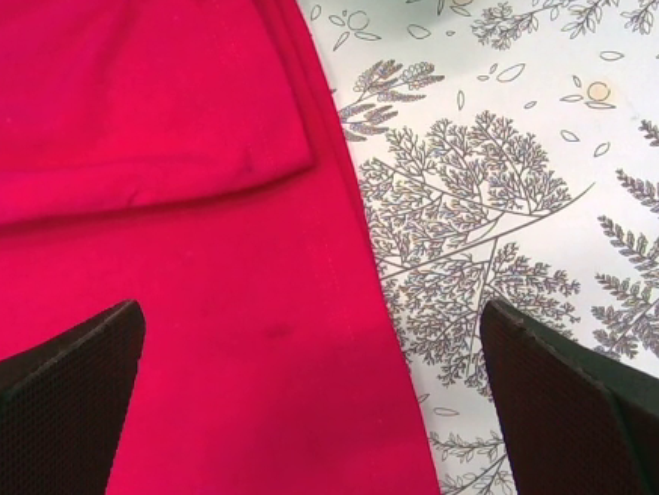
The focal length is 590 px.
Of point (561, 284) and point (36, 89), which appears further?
point (36, 89)

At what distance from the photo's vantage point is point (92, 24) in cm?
24.3

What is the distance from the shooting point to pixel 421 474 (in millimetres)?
219

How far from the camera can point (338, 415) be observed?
224 millimetres

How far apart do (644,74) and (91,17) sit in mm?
219

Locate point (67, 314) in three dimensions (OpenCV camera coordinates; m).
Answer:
(-0.109, 0.028, 0.243)

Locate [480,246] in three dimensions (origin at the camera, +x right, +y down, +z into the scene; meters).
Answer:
(0.056, 0.000, 0.222)

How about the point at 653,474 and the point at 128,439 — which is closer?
the point at 653,474

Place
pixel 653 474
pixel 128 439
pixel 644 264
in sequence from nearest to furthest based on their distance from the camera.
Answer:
pixel 653 474 < pixel 644 264 < pixel 128 439

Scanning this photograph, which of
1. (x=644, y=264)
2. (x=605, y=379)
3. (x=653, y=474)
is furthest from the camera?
(x=644, y=264)

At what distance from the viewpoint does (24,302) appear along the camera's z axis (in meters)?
0.246

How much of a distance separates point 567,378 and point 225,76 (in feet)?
0.591

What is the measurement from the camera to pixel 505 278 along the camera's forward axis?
22.0 cm

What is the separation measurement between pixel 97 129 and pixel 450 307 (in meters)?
0.158

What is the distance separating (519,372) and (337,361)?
110 mm

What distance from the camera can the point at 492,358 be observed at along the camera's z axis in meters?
0.142

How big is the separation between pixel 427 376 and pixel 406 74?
11.5 centimetres

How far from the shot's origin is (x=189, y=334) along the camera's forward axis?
234 mm

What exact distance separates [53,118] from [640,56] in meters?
0.230

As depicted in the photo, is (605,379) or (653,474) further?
(605,379)

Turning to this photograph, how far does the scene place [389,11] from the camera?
23.1 cm

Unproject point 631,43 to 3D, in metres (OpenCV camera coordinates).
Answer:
(0.110, -0.075, 0.217)

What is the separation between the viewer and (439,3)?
228 millimetres
